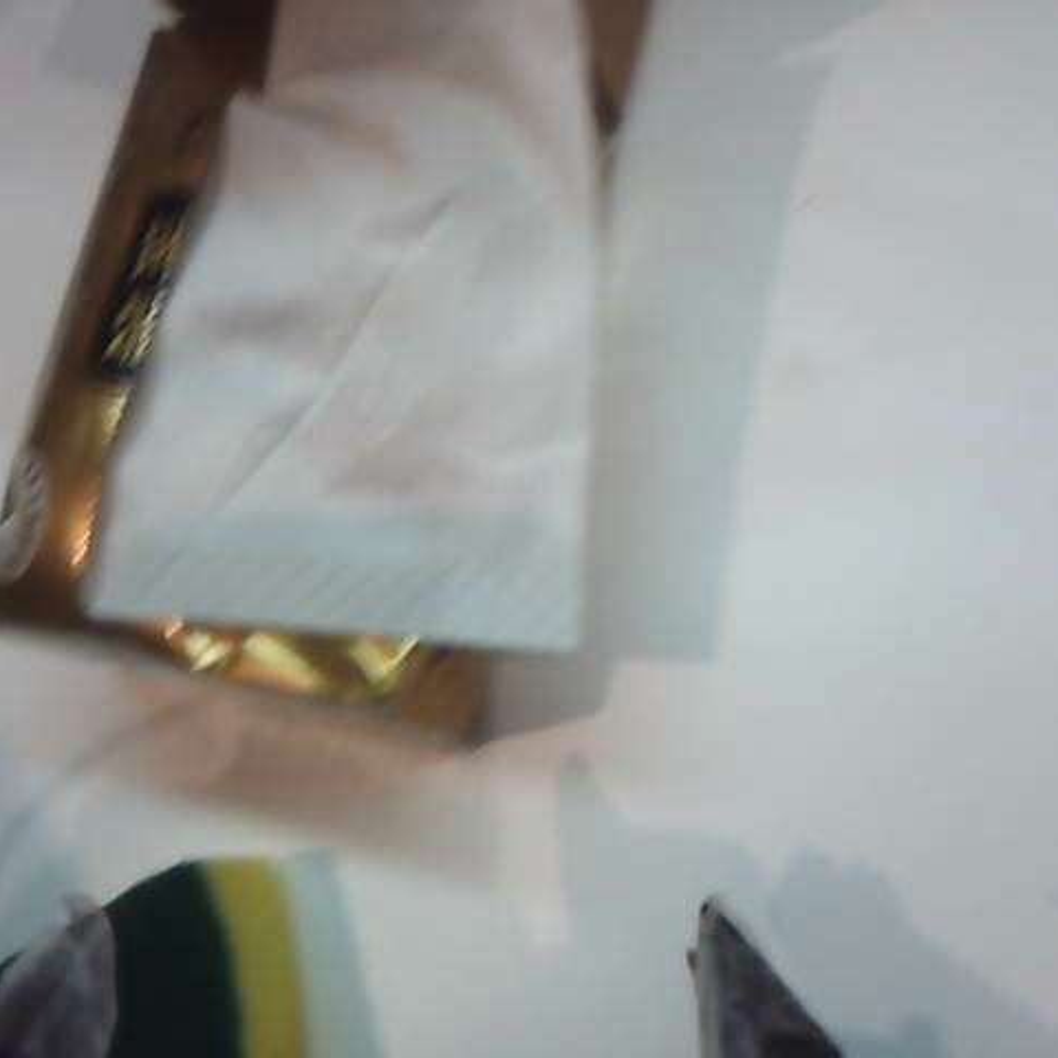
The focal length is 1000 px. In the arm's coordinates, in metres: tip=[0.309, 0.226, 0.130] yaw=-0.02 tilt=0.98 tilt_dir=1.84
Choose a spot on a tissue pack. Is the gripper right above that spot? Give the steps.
Tissue pack: pixel (360, 351)
Spot straight below the gripper: (677, 917)
Error right in the image ≈ -0.035 m
Error up in the image ≈ 0.089 m
Image right, in the arm's axes = (cos(yaw), sin(yaw)) = (cos(-0.02), sin(-0.02)) = (1.000, -0.020)
Image up, in the arm's axes = (-sin(yaw), cos(yaw)) = (0.020, 1.000)
Move = error right × image right + error up × image up = -0.035 × (1.000, -0.020) + 0.089 × (0.020, 1.000) = (-0.033, 0.090) m
New position = tip + move = (0.309, 0.226) + (-0.033, 0.090) = (0.276, 0.316) m
Distance to move = √((-0.033)² + 0.090²) = 0.096 m
Lined up (within 0.02 m)? 0.096 ≥ 0.02, so no
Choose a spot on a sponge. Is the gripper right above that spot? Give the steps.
Sponge: pixel (201, 970)
Spot straight below the gripper: (677, 917)
Error right in the image ≈ -0.081 m
Error up in the image ≈ -0.011 m
Image right, in the arm's axes = (cos(yaw), sin(yaw)) = (cos(-0.02), sin(-0.02)) = (1.000, -0.020)
Image up, in the arm's axes = (-sin(yaw), cos(yaw)) = (0.020, 1.000)
Move = error right × image right + error up × image up = -0.081 × (1.000, -0.020) + (-0.011) × (0.020, 1.000) = (-0.081, -0.009) m
New position = tip + move = (0.309, 0.226) + (-0.081, -0.009) = (0.228, 0.217) m
Distance to move = √((-0.081)² + (-0.009)²) = 0.081 m
Lined up (within 0.02 m)? 0.081 ≥ 0.02, so no
